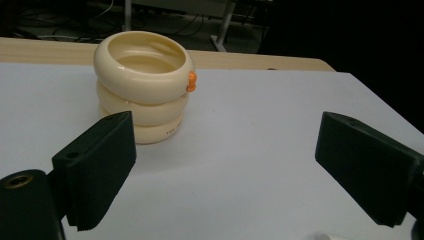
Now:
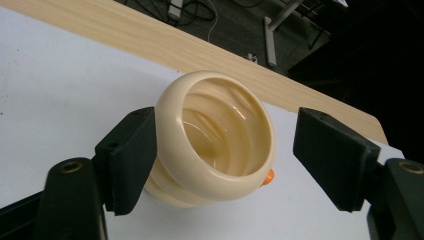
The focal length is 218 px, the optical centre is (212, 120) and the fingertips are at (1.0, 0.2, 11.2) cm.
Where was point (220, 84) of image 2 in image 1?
[141, 44]
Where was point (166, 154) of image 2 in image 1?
[104, 79]
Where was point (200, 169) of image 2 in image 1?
[126, 74]
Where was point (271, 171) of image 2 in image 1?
[192, 72]
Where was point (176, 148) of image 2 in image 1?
[108, 69]
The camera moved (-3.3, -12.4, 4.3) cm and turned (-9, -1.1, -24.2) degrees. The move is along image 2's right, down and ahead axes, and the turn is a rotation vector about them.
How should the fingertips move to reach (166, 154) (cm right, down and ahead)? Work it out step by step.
In image 1: (104, 79)
Lens distortion: small
With the camera's turn undone = (104, 79) rotated by (9, 1.1, 24.2) degrees = (138, 1)
Shift in y = 1 - 154 = -153 px
Pixels from centre = 1 - 120 = -119 px
Depth = (focal length × move down - pixels from centre × move ahead) / shift = (218 × (-12.4) - (-119) × 4.3) / (-153) = (-2703.2 - (-511.7)) / (-153) = -2191.5 / (-153) = 14.3 cm
Right of the camera = (x - centre x) × depth / focal length = (166 - 212) × 14.3 / 218 = -3.0 cm
Down from the camera = (y - centre y) × depth / focal length = (154 - 120) × 14.3 / 218 = 2.2 cm
From the fingertips = (right, down, depth) - fingertips = (-3.0, 2.2, 14.3) - (1.0, 0.2, 11.2) = (-4.0, 2.0, 3.1) cm
Between the fingers? no
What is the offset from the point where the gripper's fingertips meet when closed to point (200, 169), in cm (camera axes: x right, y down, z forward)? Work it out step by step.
In image 1: (126, 74)
Lens distortion: small
With the camera's turn undone = (126, 74) rotated by (9, 1.1, 24.2) degrees = (161, 5)
Shift in y = 5 - 169 = -164 px
Pixels from centre = 5 - 120 = -115 px
Depth = (focal length × move down - pixels from centre × move ahead) / shift = (218 × (-12.4) - (-115) × 4.3) / (-164) = (-2703.2 - (-494.5)) / (-164) = -2208.7 / (-164) = 13.5 cm
Right of the camera = (x - centre x) × depth / focal length = (200 - 212) × 13.5 / 218 = -0.7 cm
Down from the camera = (y - centre y) × depth / focal length = (169 - 120) × 13.5 / 218 = 3.0 cm
From the fingertips = (right, down, depth) - fingertips = (-0.7, 3.0, 13.5) - (1.0, 0.2, 11.2) = (-1.7, 2.8, 2.3) cm
Between the fingers? no
